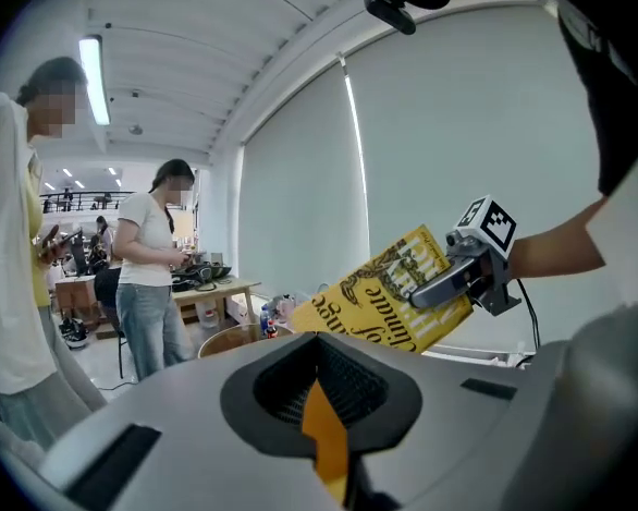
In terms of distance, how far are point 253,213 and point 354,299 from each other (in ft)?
6.092

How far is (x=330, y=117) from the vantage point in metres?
0.998

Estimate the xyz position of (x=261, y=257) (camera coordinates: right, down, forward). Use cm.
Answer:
(-62.5, 2.6, 174.2)

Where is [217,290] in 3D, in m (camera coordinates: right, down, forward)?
(-0.753, 0.265, 1.094)

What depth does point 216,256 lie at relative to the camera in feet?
7.682

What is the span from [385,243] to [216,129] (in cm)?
279.0

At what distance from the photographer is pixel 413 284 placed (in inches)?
8.31

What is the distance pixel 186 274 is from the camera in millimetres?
1145

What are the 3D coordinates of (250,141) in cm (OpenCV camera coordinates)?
(-87.6, -148.1, 176.6)

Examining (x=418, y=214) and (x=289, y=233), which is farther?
(x=289, y=233)

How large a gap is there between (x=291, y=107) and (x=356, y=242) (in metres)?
1.464

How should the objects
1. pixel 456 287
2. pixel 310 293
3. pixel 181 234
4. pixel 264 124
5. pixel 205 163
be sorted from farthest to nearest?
1. pixel 181 234
2. pixel 205 163
3. pixel 264 124
4. pixel 310 293
5. pixel 456 287

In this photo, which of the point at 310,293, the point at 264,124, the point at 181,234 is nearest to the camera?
the point at 310,293

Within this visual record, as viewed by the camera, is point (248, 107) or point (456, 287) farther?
point (248, 107)

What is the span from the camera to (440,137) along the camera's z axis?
608mm

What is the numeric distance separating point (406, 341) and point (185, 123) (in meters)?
3.072

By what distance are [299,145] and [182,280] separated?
1.459 metres

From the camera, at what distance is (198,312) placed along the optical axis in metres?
1.863

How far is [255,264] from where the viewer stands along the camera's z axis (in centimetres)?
186.3

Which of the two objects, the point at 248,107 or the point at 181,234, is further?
the point at 181,234

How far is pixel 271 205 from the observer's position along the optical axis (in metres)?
1.550

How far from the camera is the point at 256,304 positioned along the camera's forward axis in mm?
1704

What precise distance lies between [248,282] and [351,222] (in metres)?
0.995
